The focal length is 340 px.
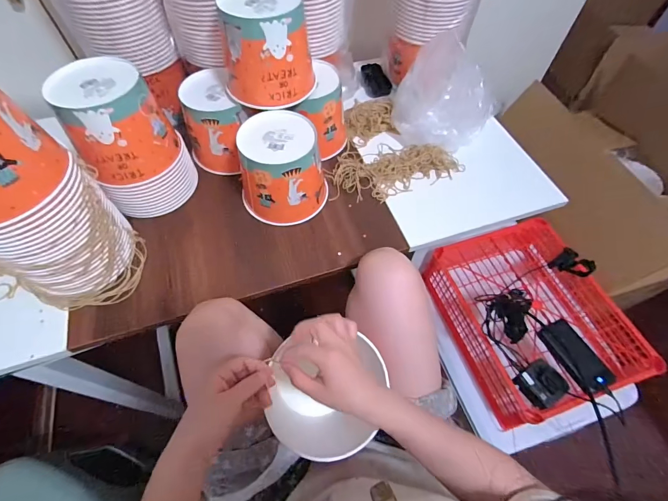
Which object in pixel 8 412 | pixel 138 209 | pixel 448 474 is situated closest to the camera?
pixel 448 474

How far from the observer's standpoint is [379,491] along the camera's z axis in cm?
39.3

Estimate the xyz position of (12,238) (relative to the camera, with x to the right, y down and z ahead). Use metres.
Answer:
(-0.406, -0.015, 0.433)

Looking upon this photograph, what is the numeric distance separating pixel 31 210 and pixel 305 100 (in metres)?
0.431

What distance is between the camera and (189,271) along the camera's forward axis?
0.574 meters

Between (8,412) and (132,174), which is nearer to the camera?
(132,174)

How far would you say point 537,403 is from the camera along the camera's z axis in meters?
0.738

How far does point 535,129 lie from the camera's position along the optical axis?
1174mm

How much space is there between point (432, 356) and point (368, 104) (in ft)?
1.760

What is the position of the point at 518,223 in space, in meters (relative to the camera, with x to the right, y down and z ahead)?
(0.529, -0.076, 0.981)

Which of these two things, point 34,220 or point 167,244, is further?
point 167,244

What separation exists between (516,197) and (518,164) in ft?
0.236

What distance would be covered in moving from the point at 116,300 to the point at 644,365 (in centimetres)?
114.3

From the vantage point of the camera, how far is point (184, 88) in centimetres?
62.5

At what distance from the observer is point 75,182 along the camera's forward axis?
0.458m

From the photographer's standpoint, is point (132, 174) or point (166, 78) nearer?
point (132, 174)

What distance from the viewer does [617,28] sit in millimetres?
1255

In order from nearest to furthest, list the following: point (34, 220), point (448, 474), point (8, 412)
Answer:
point (448, 474) → point (34, 220) → point (8, 412)

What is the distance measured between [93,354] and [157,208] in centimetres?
37.6

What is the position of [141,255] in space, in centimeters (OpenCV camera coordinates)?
(-33.3, 0.9, 59.0)

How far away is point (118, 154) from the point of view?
0.524 meters

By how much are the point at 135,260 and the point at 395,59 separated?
69.0 centimetres

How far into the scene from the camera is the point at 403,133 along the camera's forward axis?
2.451 ft
